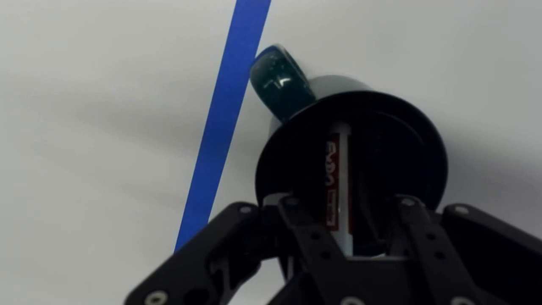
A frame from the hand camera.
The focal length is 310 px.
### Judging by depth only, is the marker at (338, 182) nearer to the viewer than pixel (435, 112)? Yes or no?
yes

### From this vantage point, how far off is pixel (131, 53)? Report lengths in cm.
Pixel (131, 53) sits about 23cm away.

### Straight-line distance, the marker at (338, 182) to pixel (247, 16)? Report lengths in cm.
About 13cm apart.

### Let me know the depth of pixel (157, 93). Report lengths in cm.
Estimated at 24cm.

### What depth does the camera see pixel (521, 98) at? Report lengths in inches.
9in, roughly.

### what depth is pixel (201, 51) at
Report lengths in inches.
9in from the camera.

